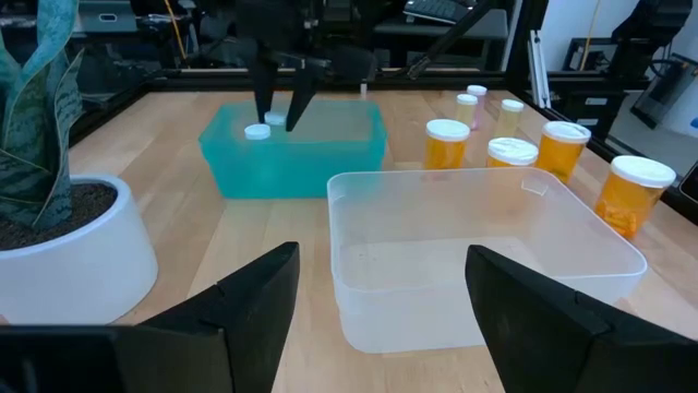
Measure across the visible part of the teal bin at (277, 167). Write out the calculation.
Actual size: about 18.0 cm
Opposite edges: (203, 152), (384, 146)
Size in the image = sqrt((384 - 203)^2 + (152 - 146)^2) = 181 px
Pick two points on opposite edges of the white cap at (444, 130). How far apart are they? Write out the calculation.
Actual size: about 4.7 cm
Opposite edges: (426, 130), (469, 130)
Size in the image = 469 - 426 = 43 px
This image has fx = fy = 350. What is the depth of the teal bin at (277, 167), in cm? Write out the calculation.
Distance = focal length * actual size / size in the image = 350 * 18.0 / 181 = 34.8 cm
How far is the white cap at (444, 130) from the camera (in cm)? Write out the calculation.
Distance = focal length * actual size / size in the image = 350 * 4.7 / 43 = 38.3 cm
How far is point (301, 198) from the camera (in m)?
0.391
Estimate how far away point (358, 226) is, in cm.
31.8
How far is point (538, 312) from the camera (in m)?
0.069
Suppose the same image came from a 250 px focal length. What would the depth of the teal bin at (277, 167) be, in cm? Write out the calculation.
Distance = focal length * actual size / size in the image = 250 * 18.0 / 181 = 24.9 cm
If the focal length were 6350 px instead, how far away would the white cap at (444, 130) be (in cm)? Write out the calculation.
Distance = focal length * actual size / size in the image = 6350 * 4.7 / 43 = 694.1 cm
